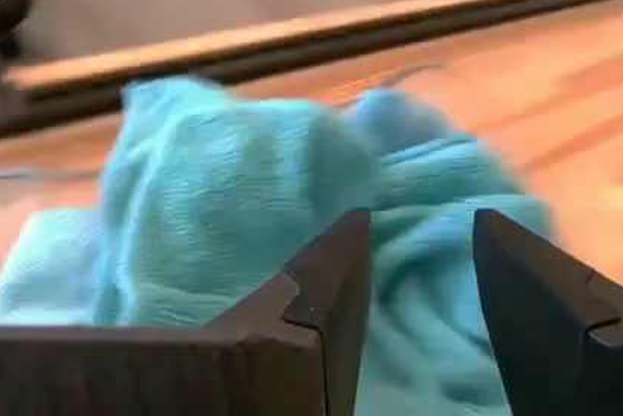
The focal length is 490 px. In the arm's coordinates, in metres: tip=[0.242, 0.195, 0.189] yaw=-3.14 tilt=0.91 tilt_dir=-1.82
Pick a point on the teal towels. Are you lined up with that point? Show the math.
Teal towels: at (214, 175)
Spot straight below the gripper: (297, 350)
Gap right in the image ≈ -0.053 m
Gap up in the image ≈ 0.048 m
Image right, in the arm's axes = (cos(yaw), sin(yaw)) = (cos(-3.14), sin(-3.14)) = (-1.000, -0.002)
Image up, in the arm's axes = (-sin(yaw), cos(yaw)) = (0.002, -1.000)
Move = gap right × image right + gap up × image up = -0.053 × (-1.000, -0.002) + 0.048 × (0.002, -1.000) = (0.053, -0.048) m
Target = tip + move = (0.242, 0.195) + (0.053, -0.048) = (0.295, 0.147) m
Distance to move = √(0.053² + (-0.048)²) = 0.072 m
Lined up (within 0.02 m)? 0.072 ≥ 0.02, so no
